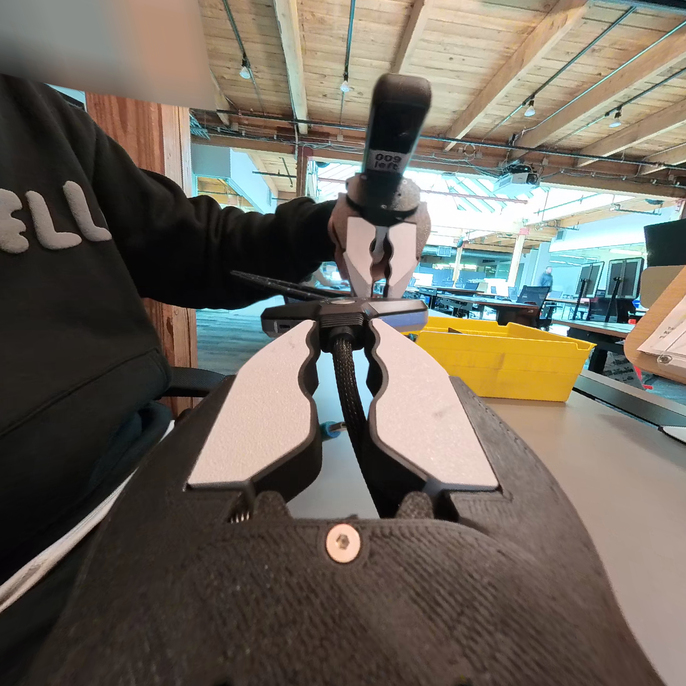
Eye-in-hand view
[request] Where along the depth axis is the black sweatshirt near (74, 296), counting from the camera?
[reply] about 0.252 m
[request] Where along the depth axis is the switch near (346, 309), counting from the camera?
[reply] about 0.149 m
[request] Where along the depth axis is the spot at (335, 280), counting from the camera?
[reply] about 3.103 m
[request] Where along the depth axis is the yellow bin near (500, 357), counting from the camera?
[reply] about 0.439 m
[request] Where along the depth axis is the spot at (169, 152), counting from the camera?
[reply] about 0.755 m
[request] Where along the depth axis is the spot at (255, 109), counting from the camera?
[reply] about 4.616 m
